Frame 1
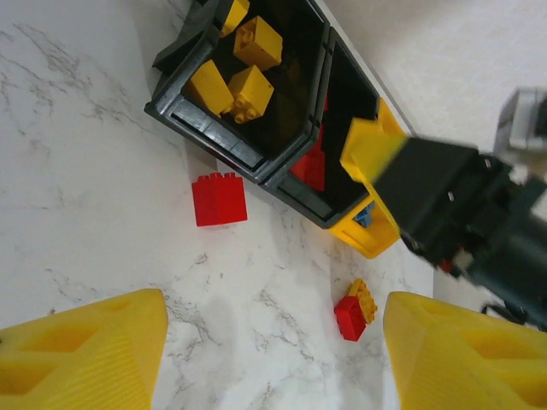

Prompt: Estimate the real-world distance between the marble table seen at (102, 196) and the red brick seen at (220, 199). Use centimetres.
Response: 8.6cm

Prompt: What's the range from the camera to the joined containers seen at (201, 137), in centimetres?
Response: 26.1cm

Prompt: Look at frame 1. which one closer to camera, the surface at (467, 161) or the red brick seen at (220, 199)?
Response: the surface at (467, 161)

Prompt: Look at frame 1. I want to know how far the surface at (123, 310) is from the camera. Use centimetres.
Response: 7.7cm

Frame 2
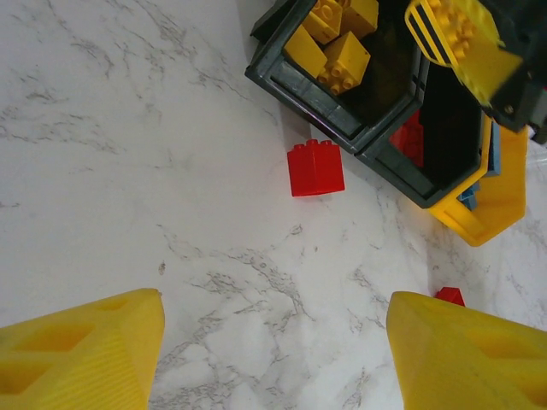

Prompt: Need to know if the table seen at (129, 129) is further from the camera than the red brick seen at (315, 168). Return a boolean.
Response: false

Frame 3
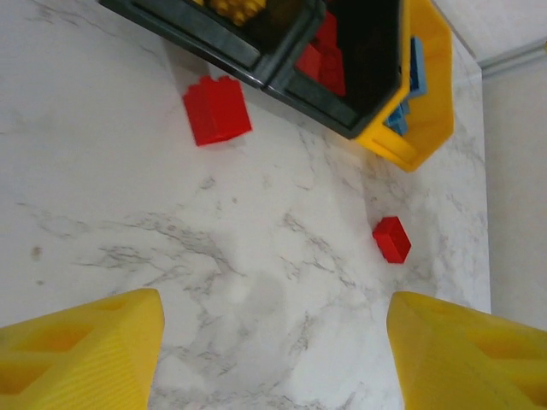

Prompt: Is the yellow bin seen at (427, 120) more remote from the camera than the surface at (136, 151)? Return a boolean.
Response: true

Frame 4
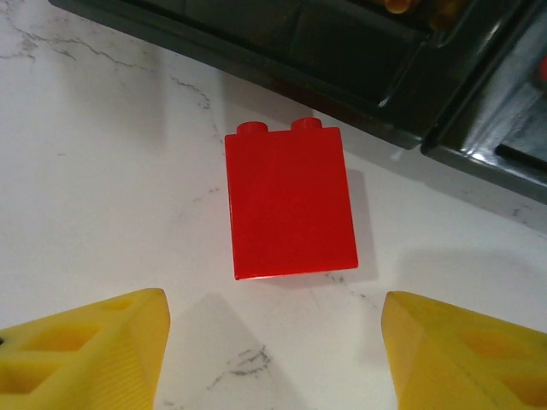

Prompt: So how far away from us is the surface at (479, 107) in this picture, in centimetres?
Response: 8.1cm

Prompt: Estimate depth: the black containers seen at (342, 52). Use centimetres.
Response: 8.6cm

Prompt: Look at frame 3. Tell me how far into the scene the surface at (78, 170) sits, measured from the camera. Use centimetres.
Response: 19.6cm

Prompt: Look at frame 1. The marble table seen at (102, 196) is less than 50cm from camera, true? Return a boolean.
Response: true

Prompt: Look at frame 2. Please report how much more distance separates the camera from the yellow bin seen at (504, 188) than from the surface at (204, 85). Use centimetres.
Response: 17.0cm

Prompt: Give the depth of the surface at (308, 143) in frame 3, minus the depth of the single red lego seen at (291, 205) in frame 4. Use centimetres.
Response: 24.6cm

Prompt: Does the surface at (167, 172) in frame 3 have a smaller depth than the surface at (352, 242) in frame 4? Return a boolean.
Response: false

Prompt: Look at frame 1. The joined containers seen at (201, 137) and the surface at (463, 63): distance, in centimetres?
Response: 54.0cm

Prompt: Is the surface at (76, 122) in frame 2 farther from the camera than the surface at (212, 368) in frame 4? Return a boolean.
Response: true

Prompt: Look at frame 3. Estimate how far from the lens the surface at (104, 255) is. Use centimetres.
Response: 20.1cm

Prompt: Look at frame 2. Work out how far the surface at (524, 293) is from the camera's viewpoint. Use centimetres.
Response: 57.3cm

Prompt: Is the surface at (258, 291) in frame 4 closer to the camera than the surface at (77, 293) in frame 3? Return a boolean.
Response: true

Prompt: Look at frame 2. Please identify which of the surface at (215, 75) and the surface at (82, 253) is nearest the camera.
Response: the surface at (82, 253)

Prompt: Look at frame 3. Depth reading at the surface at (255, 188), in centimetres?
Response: 28.4cm

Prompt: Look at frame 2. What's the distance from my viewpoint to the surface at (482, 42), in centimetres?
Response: 22.7cm

